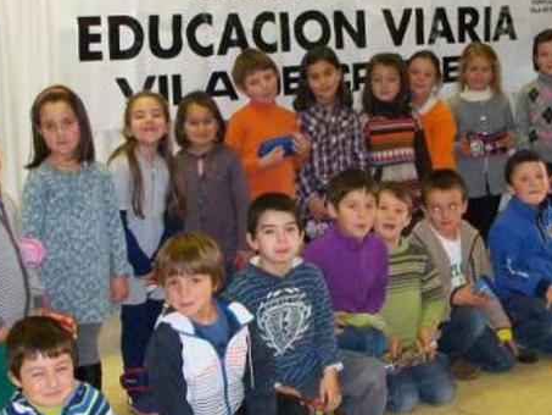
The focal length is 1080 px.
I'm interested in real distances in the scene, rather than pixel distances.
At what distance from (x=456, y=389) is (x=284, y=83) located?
5.92 ft

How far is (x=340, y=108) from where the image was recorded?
5.02 metres

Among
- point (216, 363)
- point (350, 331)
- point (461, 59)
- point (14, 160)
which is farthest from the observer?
point (461, 59)

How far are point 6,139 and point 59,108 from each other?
1.15 m

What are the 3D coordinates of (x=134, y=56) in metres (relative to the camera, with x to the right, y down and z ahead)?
(-0.63, -0.67, 4.85)

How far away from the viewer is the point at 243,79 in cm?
484

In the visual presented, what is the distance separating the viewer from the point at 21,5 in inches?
187

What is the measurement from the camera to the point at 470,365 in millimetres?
4728

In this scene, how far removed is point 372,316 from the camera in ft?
13.4

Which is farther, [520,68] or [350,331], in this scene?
[520,68]

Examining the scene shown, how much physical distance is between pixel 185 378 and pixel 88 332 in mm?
792

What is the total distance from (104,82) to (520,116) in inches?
90.6

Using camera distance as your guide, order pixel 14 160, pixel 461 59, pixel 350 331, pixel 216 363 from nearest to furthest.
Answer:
pixel 216 363
pixel 350 331
pixel 14 160
pixel 461 59

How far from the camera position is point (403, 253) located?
4.32 m

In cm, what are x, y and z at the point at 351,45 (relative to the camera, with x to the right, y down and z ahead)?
(40, -85, 567)

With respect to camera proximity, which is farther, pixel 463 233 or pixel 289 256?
pixel 463 233

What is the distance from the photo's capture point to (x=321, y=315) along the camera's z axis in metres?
3.62

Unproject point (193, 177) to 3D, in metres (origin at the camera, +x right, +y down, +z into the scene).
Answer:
(-0.33, -0.12, 4.35)

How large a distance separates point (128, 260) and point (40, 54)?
1119 millimetres

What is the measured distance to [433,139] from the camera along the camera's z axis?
5.33 m

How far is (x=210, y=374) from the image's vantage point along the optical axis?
3302mm

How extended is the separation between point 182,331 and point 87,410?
485mm

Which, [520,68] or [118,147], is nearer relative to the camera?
[118,147]
